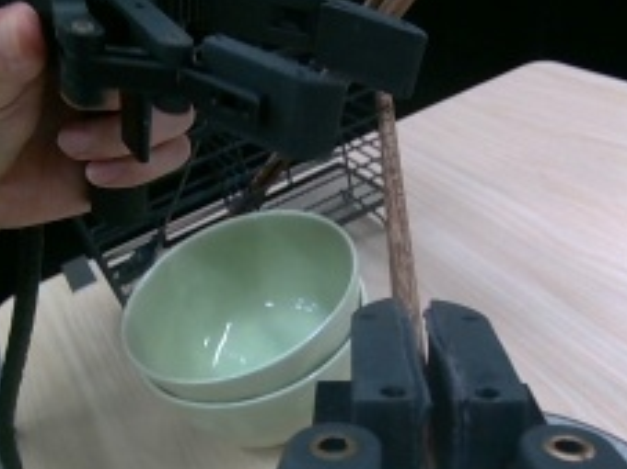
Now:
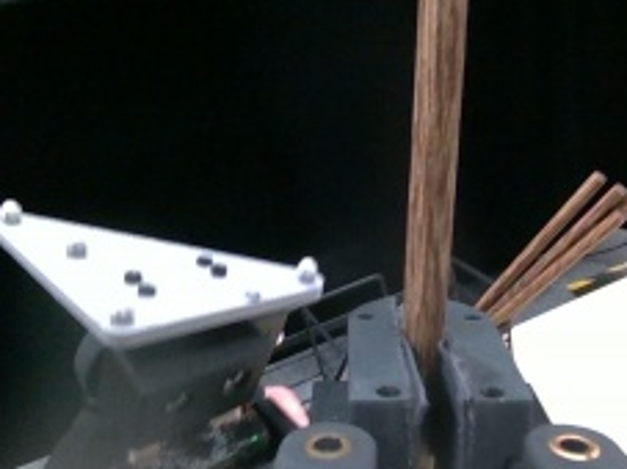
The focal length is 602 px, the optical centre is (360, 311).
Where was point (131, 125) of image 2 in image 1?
out of view
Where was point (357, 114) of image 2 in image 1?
out of view
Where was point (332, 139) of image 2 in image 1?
out of view
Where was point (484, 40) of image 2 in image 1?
out of view
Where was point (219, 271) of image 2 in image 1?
out of view
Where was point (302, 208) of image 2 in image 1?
hidden
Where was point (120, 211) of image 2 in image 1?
out of view
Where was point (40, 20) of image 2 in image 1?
out of view
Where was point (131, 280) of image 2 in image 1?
out of view
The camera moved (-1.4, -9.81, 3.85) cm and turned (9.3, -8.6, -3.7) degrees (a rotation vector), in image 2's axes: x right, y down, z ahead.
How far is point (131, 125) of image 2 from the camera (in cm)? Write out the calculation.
In image 1: out of view, so can't triangulate
Depth by eye ≈ 102.7 cm
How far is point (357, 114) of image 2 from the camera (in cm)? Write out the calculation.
In image 1: out of view, so can't triangulate
Depth by eye ≈ 117.5 cm
